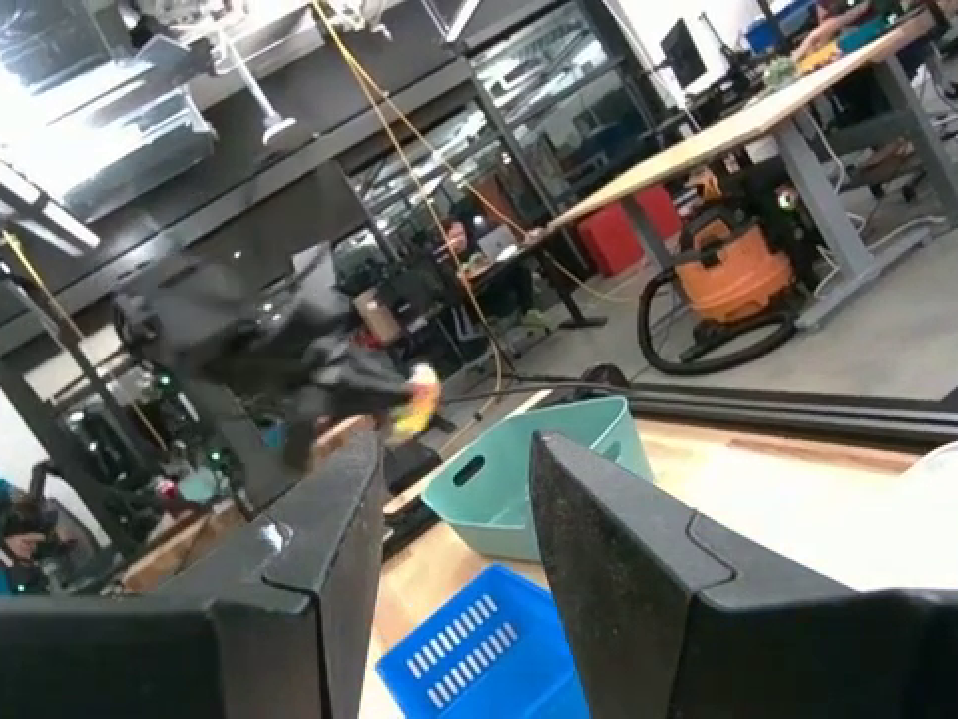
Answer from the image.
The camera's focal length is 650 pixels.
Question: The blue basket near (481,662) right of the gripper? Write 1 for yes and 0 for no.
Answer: 1

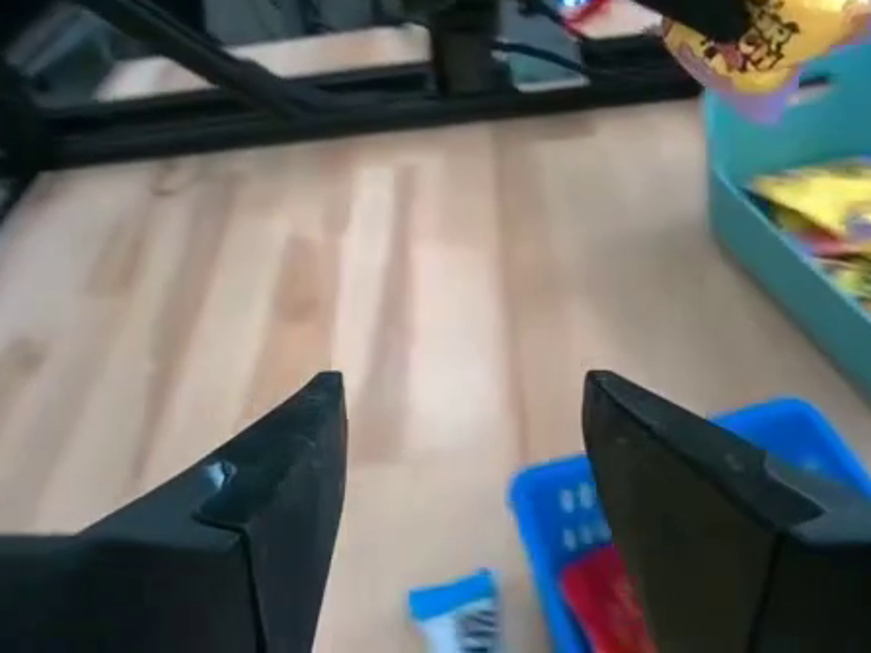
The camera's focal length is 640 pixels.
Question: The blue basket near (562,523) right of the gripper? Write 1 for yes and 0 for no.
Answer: 1

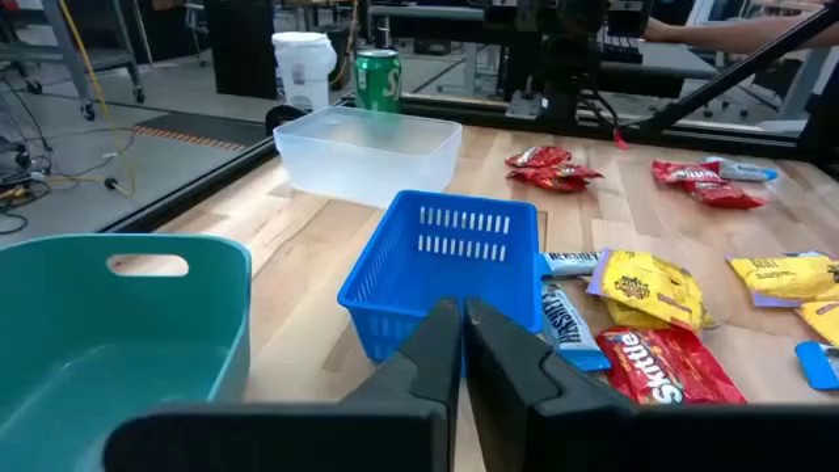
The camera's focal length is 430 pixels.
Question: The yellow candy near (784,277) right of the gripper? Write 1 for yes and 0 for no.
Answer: 1

